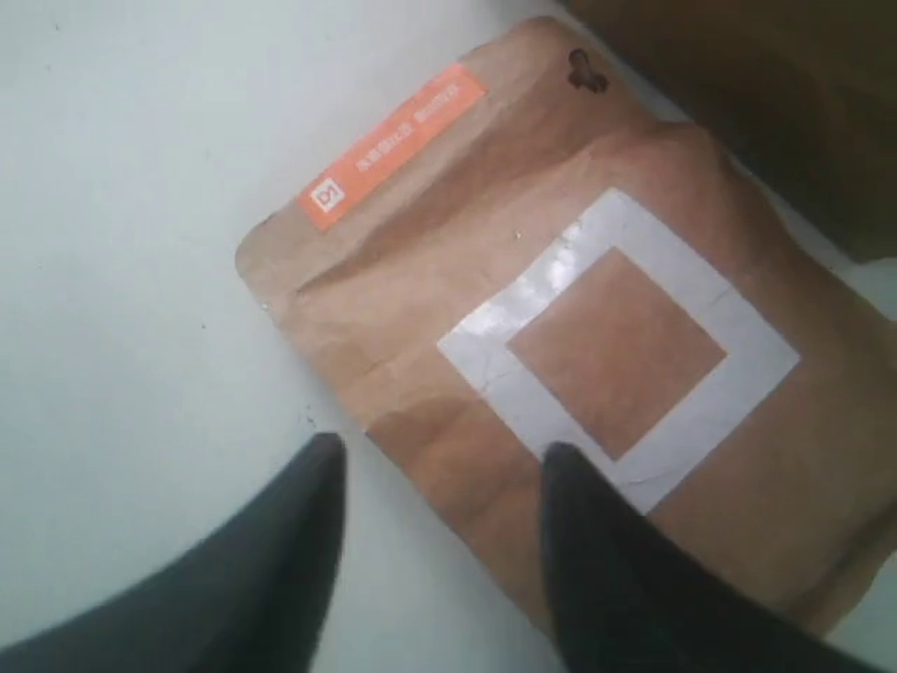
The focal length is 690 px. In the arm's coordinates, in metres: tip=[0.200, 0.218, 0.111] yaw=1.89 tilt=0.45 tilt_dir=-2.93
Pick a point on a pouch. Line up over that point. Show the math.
Pouch: pixel (603, 321)
Spot straight below the gripper: (430, 454)
Error right in the picture ~ 0.044 m
Error up in the picture ~ 0.033 m
Picture right, in the arm's axes = (cos(yaw), sin(yaw)) = (cos(1.89), sin(1.89)) = (-0.314, 0.949)
Picture up, in the arm's axes = (-sin(yaw), cos(yaw)) = (-0.949, -0.314)
Move = error right * picture right + error up * picture up = 0.044 * (-0.314, 0.949) + 0.033 * (-0.949, -0.314) = (-0.045, 0.031) m
Target = tip + move = (0.200, 0.218) + (-0.045, 0.031) = (0.155, 0.249) m
Distance to move = sqrt((-0.045)**2 + 0.031**2) = 0.055 m
Lined up before moving (within 0.02 m)? 0.055 >= 0.02, so no
